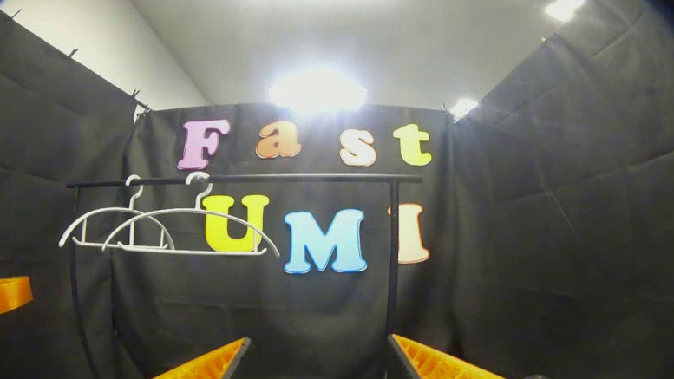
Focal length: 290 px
[request] Pixel <351, 260> to pixel <228, 155>, how far (cm)? Round it. Spell it out.
[reply] Eighty-one centimetres
[request] Which is closest to the camera between pixel <256, 84> and pixel <228, 155>?
[reply] Pixel <228, 155>
[request] Please verify whether the lens is less than 200 centimetres from pixel <276, 338>. Answer yes or no.
[reply] Yes
[request] For pixel <251, 48> and pixel <493, 258>, whose distance to the camera is larger?
[reply] Pixel <251, 48>
[request] Estimate the distance from the camera to pixel <351, 260>. Measure in cm. Round it. Spell it out.
[reply] One hundred twelve centimetres
